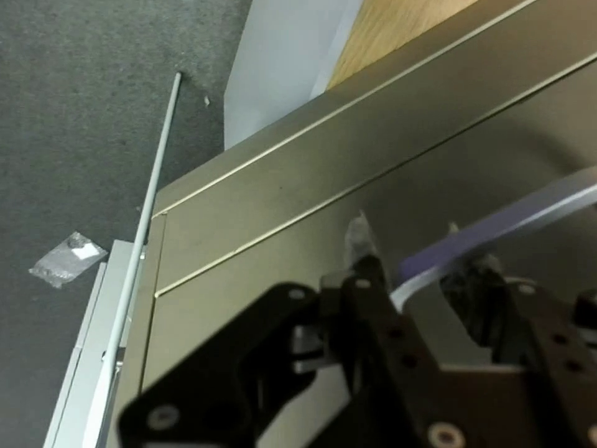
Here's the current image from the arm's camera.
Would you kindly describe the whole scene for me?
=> A black mechanical gripper is in the foreground, with a curved, pale purple and white strip between its fingers. Behind it is a large brownish-grey panelled surface with light seams, next to a pale panel and a patch of wood grain. On the left, a long thin pale rod and a small clear plastic bag can be seen against a dark grey floor.
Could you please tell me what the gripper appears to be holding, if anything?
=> A curved, pale purple and white strip
depth of the surface at <563, 119>
I need it in centimetres.
=> 22.0 centimeters.
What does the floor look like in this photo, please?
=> The floor is dark grey and looks like carpet.
